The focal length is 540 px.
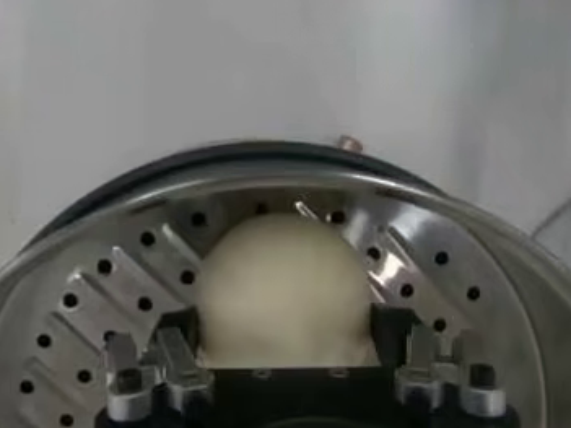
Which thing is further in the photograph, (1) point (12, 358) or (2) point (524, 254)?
(1) point (12, 358)

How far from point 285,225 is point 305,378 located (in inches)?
3.69

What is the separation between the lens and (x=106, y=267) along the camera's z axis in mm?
242

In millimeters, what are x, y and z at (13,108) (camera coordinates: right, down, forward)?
(-186, -72, 355)

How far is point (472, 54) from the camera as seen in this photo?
1.284ft

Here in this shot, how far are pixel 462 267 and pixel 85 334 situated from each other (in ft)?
0.59

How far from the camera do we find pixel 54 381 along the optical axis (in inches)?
9.82

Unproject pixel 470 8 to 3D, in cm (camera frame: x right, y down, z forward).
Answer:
(13.3, -14.7, 38.4)

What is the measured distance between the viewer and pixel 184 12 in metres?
0.36

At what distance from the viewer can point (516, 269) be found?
24.6cm

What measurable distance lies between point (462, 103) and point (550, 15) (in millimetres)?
90

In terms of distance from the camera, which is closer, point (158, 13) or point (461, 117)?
point (158, 13)

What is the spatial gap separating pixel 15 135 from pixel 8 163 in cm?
2.0

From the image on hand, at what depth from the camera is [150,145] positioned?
372mm

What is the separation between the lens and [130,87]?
1.192ft

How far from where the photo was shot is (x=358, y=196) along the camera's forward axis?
0.24 meters

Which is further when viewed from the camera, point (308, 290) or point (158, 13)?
point (158, 13)
